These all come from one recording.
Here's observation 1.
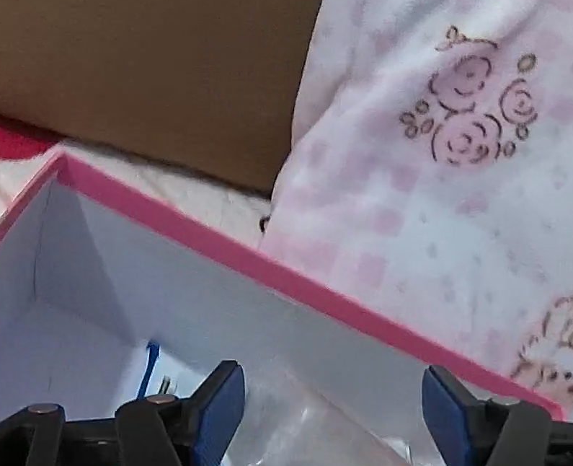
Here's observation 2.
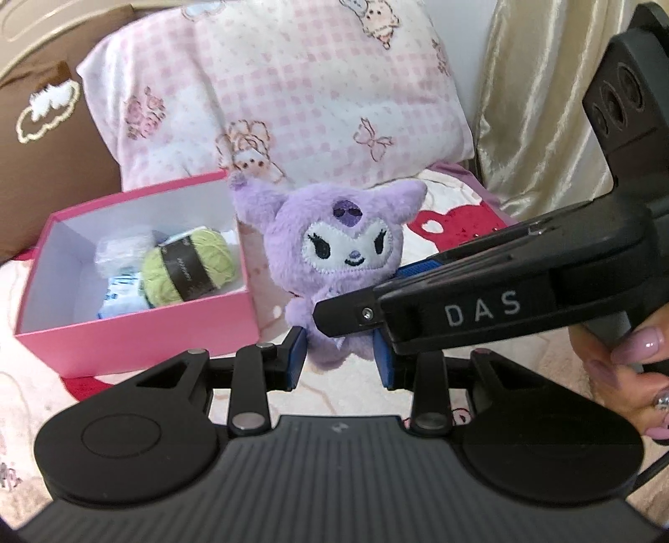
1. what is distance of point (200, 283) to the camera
0.34 m
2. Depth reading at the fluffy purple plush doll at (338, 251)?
0.15 m
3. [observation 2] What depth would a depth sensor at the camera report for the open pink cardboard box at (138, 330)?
0.24 m
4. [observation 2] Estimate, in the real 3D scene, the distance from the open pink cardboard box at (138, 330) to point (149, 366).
0.08 m
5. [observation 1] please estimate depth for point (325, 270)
0.27 m
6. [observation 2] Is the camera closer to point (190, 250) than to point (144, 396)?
No
